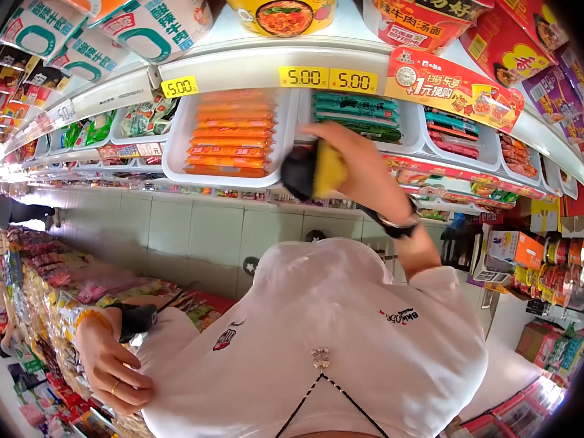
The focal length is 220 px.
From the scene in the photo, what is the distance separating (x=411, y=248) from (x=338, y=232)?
1.15 meters

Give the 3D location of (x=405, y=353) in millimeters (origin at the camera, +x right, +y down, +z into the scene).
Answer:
(118, 137, 177)

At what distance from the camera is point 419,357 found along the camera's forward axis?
0.551 feet

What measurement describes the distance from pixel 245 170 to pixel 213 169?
0.06 m

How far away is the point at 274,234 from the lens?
1492 mm

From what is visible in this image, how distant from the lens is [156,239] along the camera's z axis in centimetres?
151.4

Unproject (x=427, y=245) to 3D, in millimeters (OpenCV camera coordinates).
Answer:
(221, 44, 314)

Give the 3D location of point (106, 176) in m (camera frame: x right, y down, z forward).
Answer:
(-1.060, -0.243, 0.944)

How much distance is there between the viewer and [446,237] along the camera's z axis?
136.7 cm

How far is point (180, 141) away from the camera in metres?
0.39

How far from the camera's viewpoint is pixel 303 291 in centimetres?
31.7

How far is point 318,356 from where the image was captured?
199mm

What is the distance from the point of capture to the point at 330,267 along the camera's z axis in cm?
39.9

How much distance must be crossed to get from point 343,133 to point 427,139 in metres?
0.25

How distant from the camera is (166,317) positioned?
30.1cm
